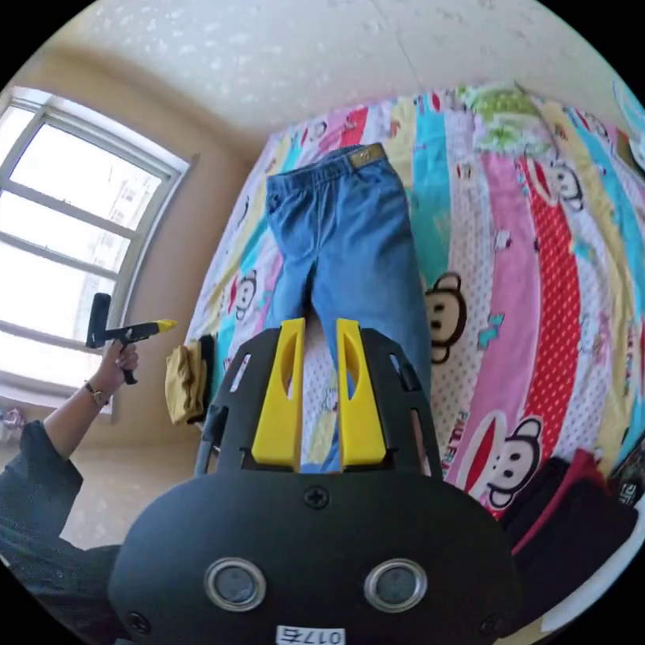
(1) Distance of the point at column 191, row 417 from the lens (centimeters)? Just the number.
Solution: 58.8
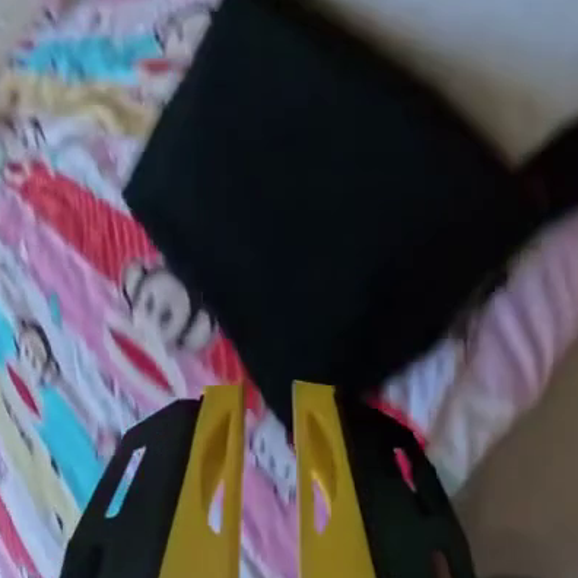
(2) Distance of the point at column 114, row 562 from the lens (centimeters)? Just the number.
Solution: 5.6
